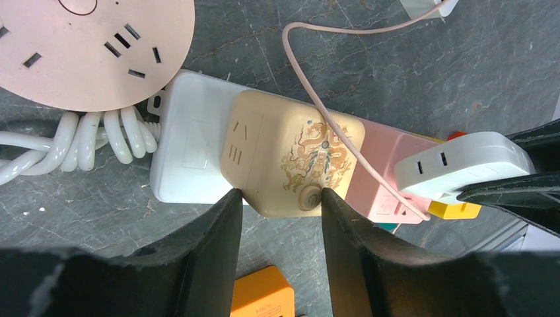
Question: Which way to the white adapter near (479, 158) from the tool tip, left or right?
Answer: right

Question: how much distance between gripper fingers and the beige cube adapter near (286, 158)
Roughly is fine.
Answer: approximately 3 centimetres

